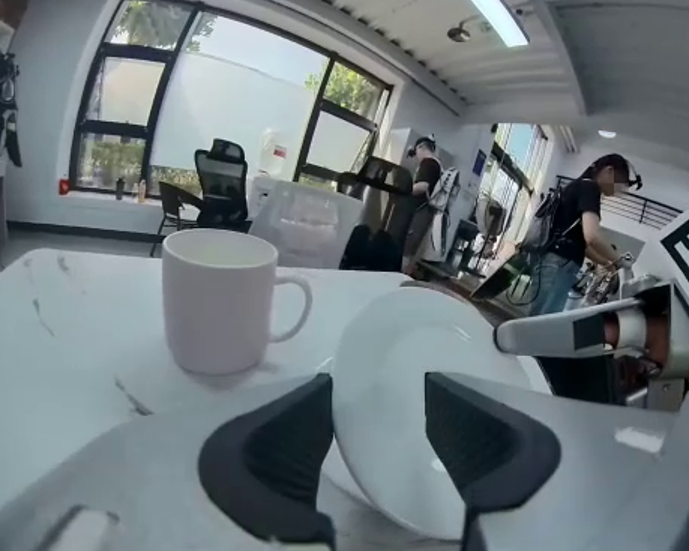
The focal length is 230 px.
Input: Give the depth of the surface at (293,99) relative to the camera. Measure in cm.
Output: 221.4 cm
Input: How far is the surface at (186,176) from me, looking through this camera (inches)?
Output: 83.3 in
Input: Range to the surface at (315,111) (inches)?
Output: 92.6 in
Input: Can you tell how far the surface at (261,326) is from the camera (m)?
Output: 0.171 m
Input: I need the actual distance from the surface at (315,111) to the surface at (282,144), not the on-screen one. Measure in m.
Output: 0.817 m
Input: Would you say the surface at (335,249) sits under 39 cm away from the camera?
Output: no
